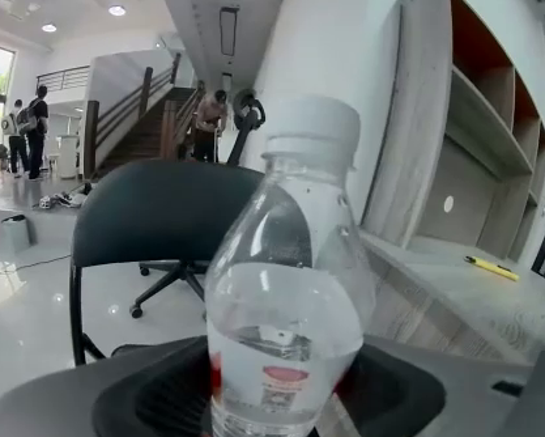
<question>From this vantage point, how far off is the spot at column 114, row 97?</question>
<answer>275.9 centimeters</answer>
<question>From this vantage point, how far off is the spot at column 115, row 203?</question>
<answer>28.4 centimeters</answer>
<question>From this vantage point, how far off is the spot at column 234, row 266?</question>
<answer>6.0 centimeters</answer>
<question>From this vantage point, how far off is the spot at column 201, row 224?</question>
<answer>33.5 centimeters</answer>
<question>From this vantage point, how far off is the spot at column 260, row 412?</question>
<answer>5.5 centimeters</answer>
